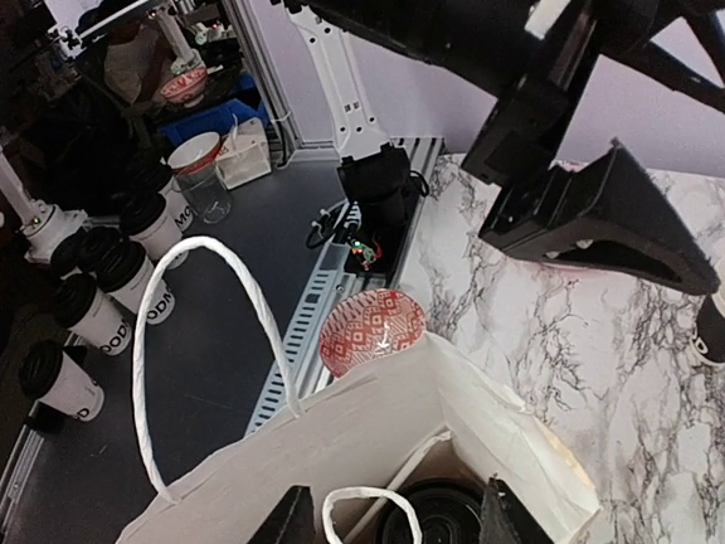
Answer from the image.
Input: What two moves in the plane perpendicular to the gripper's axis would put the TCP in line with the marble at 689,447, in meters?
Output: right by 0.304 m; down by 0.215 m
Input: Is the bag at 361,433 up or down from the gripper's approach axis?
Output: down
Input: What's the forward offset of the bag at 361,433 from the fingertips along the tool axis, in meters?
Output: 0.104 m
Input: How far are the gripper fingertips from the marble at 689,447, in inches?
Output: 16.3 in
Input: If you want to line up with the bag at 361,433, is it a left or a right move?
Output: left
